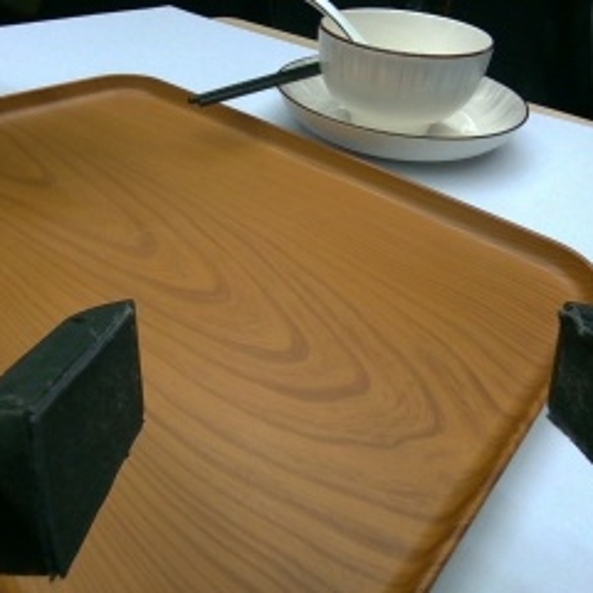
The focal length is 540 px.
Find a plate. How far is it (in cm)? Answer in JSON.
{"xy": [487, 105], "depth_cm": 37.9}
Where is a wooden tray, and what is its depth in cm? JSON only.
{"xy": [349, 302], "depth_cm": 23.3}
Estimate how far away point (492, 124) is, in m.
0.363
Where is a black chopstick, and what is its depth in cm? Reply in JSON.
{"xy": [307, 70], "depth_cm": 38.3}
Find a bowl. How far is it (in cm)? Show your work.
Position in the image: (403, 77)
Edge pixels: (322, 65), (479, 76)
Size in the image = √((479 − 322)² + (76 − 65)²) = 157 px
Physical size ≈ 9.9 cm
Distance = focal length × physical size ÷ size in the image = 540 × 9.9 ÷ 157 = 34.1 cm
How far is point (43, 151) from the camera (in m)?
0.317
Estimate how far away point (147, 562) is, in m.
0.143
